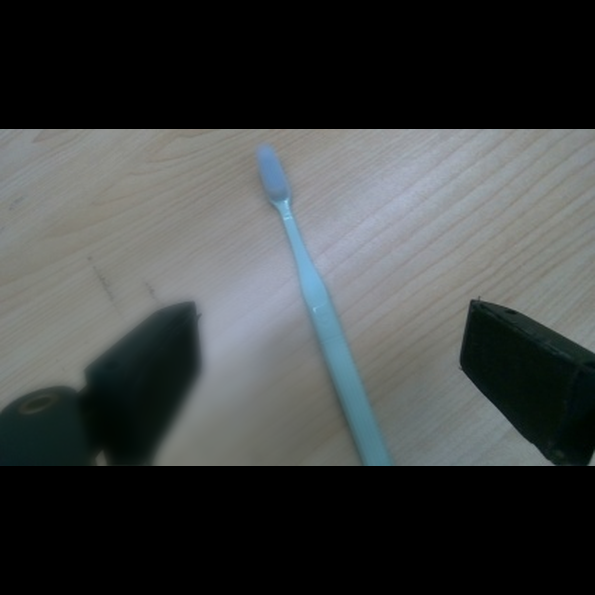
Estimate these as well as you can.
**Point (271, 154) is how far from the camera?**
16.0 cm

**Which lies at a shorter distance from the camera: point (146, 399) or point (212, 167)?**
Point (146, 399)

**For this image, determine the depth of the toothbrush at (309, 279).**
15.3 cm

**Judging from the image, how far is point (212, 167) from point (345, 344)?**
11.9 cm

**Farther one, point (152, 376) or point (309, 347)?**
Point (309, 347)

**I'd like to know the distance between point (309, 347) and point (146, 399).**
9.6 cm

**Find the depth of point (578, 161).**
15.1 cm

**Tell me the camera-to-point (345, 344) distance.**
14.8 cm

